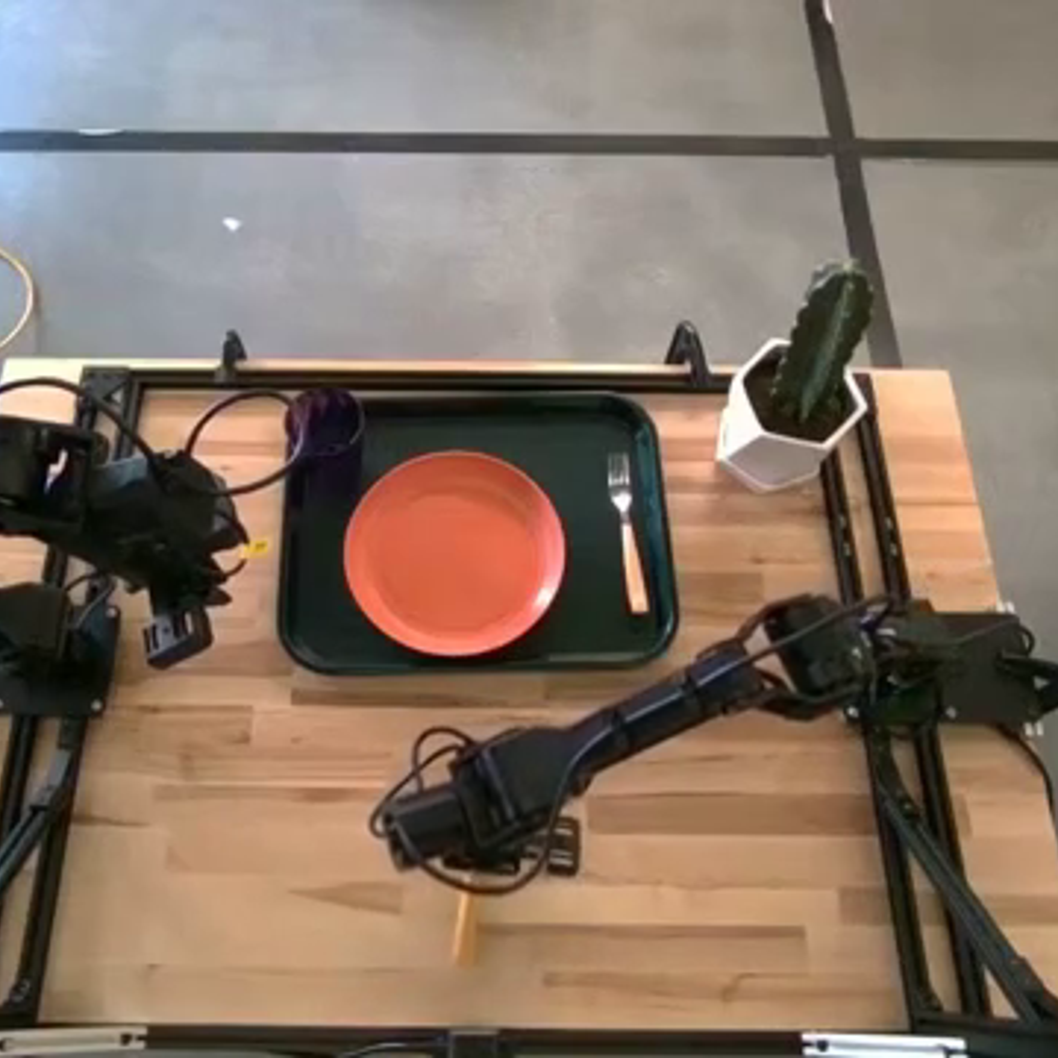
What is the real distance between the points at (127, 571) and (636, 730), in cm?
41.2
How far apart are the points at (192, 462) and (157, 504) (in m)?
0.049
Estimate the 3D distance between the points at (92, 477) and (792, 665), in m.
0.539
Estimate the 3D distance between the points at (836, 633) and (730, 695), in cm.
10.5
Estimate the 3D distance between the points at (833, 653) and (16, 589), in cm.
73.8
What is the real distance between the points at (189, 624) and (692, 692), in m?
0.388
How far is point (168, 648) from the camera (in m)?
0.728
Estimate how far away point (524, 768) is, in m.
0.739
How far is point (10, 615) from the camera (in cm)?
89.2
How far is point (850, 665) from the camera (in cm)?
70.7
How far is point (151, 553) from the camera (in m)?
0.732
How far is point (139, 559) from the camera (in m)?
0.727
